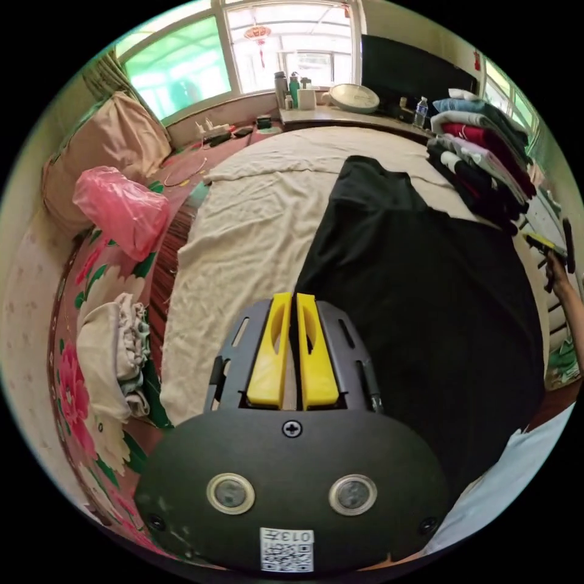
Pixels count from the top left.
How far is point (195, 384) from where the picture was taken in m? Roughly is fine.

0.17

How far is point (346, 384) from where the picture was taken in m? Roughly is fine.

0.07

How far is point (283, 274) from where the picture was taken in m? Roughly is fine.

0.22

How far is point (233, 267) from where the picture was taken in m? Roughly is fine.

0.23

How far is point (260, 231) from where the picture was taken in m? Roughly is fine.

0.25

How far is point (194, 258) from where the picture was taken in m? Roughly is fine.

0.24

